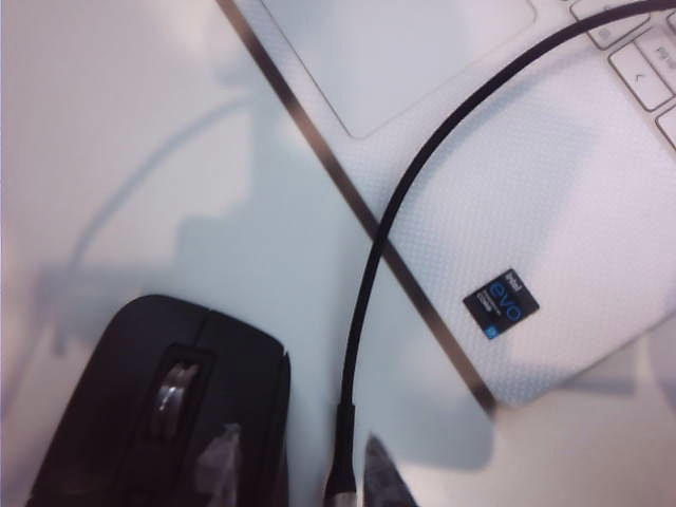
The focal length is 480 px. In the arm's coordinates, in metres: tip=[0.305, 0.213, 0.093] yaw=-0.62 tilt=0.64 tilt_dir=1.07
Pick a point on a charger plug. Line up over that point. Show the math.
Charger plug: pixel (341, 480)
Where the gripper would land: (331, 388)
Error right in the image ≈ 0.004 m
Error up in the image ≈ -0.024 m
Image right, in the arm's axes = (cos(yaw), sin(yaw)) = (cos(-0.62), sin(-0.62)) = (0.814, -0.581)
Image up, in the arm's axes = (-sin(yaw), cos(yaw)) = (0.581, 0.814)
Move = error right · image right + error up · image up = 0.004 · (0.814, -0.581) + (-0.024) · (0.581, 0.814) = (-0.011, -0.022) m
Target = tip + move = (0.305, 0.213) + (-0.011, -0.022) = (0.294, 0.191) m
Distance to move = √((-0.011)² + (-0.022)²) = 0.025 m
Lined up before moving (within 0.02 m)? 0.025 ≥ 0.02, so no
